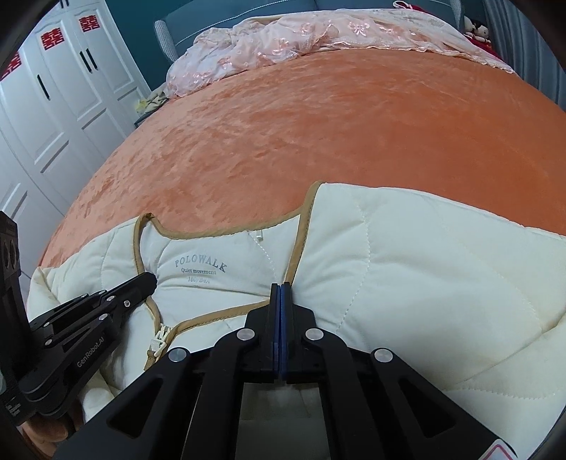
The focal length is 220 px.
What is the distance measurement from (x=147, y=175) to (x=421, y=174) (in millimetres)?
327

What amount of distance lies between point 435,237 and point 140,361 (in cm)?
17.4

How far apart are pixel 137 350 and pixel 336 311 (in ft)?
0.400

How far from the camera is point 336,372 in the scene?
5.6 cm

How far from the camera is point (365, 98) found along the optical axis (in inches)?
8.48

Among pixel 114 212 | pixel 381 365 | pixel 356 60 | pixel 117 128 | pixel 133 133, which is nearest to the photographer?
pixel 381 365

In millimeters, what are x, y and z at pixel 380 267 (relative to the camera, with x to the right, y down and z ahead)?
(43, 13, 91)

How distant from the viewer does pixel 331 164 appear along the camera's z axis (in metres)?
0.151

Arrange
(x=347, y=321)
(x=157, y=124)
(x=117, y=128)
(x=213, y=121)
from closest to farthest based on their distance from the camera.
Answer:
(x=347, y=321) < (x=213, y=121) < (x=157, y=124) < (x=117, y=128)

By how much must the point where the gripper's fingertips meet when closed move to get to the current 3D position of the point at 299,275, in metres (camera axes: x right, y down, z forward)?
(0.007, -0.018, -0.022)

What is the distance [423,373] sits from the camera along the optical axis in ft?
0.197

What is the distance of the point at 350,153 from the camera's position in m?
0.154

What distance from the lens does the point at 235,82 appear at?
53.5cm

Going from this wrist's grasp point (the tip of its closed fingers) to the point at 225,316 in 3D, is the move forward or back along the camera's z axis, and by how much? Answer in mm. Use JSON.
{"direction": "back", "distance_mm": 24}

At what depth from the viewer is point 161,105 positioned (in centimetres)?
108.2

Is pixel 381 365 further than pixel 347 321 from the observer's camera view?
No

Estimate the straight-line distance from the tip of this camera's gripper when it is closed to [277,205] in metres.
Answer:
0.059

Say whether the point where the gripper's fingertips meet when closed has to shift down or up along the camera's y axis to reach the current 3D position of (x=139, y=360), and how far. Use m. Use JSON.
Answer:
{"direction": "down", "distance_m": 0.038}

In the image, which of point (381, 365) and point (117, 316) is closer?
point (381, 365)

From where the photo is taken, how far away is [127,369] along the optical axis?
0.094 metres

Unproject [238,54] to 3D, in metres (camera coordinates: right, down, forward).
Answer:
(-0.183, -0.735, 0.635)

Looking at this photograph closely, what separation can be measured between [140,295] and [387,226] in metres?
0.160

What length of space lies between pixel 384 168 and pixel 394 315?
0.327 feet

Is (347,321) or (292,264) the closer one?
(347,321)

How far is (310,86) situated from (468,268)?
348mm

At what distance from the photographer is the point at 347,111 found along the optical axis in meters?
0.201

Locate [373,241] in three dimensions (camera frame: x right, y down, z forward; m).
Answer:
(0.042, 0.002, 0.097)
